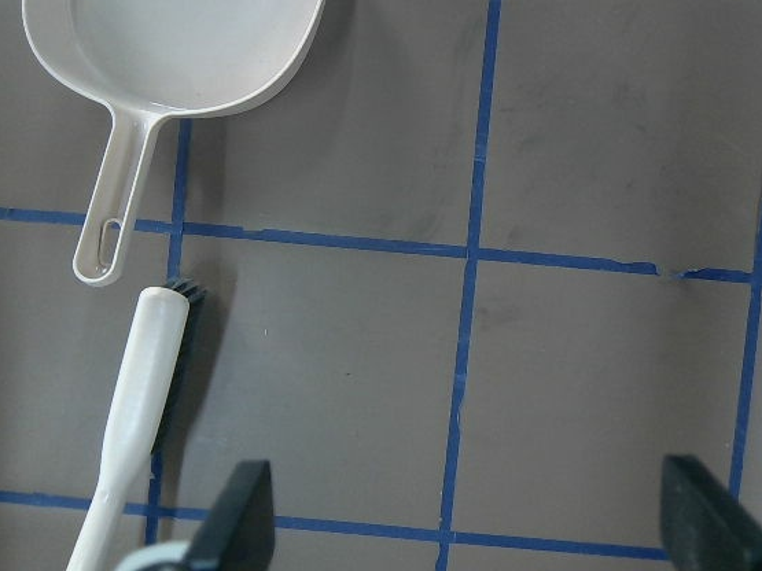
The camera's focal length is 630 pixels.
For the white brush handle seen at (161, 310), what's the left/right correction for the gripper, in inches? Left 7.9 inches
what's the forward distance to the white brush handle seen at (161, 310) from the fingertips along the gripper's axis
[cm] Roughly 30.6 centimetres
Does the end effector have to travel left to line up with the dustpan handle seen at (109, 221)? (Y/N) Y
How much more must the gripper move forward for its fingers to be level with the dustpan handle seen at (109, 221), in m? Roughly 0.306 metres
